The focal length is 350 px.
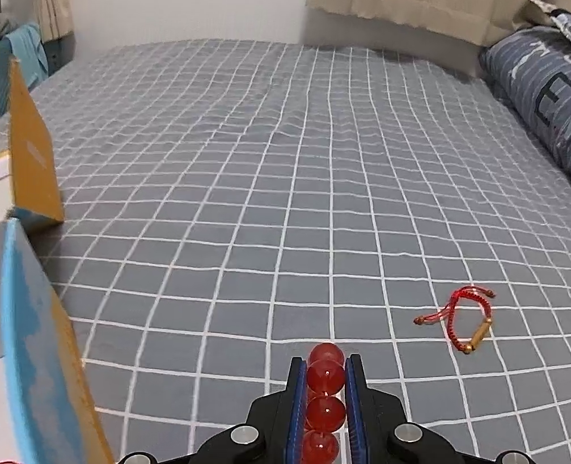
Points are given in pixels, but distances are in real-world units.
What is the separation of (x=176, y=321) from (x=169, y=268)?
0.216ft

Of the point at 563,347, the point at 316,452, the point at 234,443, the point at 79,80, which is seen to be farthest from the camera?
the point at 79,80

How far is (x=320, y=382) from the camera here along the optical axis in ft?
0.36

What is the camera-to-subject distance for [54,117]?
681mm

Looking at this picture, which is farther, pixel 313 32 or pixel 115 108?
pixel 313 32

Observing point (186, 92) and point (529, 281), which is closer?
point (529, 281)

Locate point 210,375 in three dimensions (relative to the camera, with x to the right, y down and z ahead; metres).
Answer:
(-0.056, 0.101, 0.232)

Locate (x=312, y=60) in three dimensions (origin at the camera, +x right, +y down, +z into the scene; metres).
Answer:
(0.063, -0.497, 0.917)

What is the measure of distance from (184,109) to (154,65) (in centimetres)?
33.6

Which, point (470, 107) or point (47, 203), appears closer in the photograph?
point (47, 203)

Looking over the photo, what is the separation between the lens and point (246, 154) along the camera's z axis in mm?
522

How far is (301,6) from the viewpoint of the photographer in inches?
36.74

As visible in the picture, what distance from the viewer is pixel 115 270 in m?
0.31

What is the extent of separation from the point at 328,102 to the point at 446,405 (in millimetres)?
671

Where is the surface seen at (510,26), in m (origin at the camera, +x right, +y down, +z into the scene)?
(0.674, -0.698, 0.800)

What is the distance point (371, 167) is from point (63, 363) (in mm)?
471

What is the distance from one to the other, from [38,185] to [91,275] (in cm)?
10.3

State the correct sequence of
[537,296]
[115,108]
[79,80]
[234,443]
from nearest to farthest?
[234,443], [537,296], [115,108], [79,80]

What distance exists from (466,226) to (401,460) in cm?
41.0

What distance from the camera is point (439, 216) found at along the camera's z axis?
1.384ft

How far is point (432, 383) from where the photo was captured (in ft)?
0.75

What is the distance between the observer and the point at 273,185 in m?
0.45

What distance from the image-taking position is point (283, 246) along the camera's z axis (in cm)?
35.2
